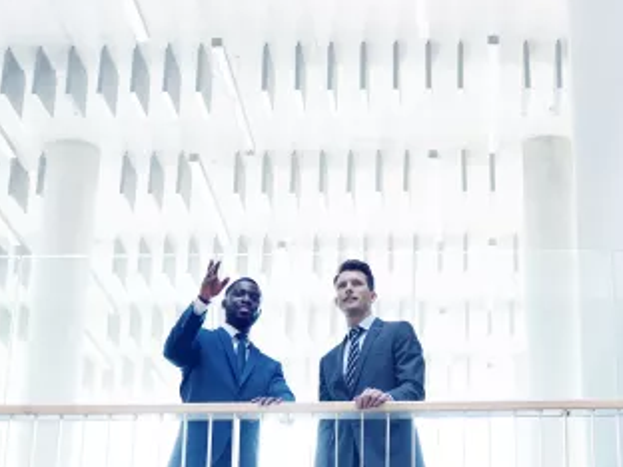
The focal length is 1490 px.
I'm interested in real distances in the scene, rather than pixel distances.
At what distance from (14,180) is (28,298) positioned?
27.4 feet

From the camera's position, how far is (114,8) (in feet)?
36.2

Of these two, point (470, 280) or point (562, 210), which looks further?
point (562, 210)

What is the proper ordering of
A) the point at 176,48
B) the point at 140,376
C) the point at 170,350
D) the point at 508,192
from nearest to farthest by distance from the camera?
1. the point at 170,350
2. the point at 140,376
3. the point at 176,48
4. the point at 508,192

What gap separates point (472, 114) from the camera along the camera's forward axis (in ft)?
41.4

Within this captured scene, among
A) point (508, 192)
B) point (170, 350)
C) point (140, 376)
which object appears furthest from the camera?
point (508, 192)

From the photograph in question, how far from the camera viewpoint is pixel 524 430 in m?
5.00

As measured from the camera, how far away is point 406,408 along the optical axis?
471 centimetres

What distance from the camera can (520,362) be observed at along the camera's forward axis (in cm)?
552

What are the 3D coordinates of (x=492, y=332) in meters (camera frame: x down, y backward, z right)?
(0.36, -5.45, 0.66)

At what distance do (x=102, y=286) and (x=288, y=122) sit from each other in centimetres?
729

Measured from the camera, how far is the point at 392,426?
4.80 metres

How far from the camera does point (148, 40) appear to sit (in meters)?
11.5

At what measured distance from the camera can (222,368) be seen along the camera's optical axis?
5.03 m

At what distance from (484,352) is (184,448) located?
1261mm

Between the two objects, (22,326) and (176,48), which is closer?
(22,326)

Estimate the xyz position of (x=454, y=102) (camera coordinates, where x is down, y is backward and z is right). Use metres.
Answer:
(-1.09, -12.39, 1.19)

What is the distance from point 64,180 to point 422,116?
10.1ft

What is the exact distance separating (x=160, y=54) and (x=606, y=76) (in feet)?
20.1

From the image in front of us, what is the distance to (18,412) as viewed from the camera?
5.05 meters

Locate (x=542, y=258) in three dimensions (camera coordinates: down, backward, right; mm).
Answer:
(92, -5446, 850)

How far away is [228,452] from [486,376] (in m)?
1.12

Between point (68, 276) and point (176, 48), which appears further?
point (176, 48)
